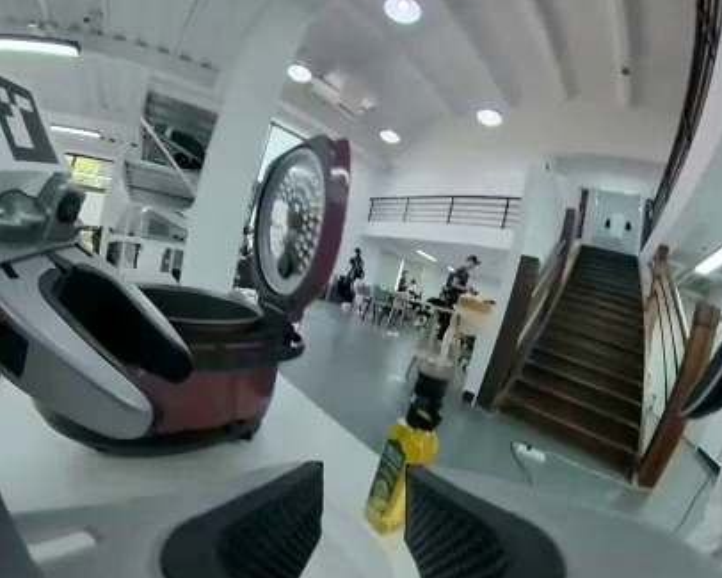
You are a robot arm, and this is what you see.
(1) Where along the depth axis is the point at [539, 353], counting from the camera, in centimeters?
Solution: About 234.9 cm.
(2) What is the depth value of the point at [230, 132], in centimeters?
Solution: Roughly 126.8 cm.
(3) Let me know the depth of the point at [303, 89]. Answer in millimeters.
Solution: It's roughly 5276 mm from the lens.
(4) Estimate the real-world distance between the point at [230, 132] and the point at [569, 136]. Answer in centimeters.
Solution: About 634.6 cm apart.
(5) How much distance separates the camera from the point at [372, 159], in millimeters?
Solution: About 7490 mm.
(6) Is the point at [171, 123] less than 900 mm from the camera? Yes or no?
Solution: no
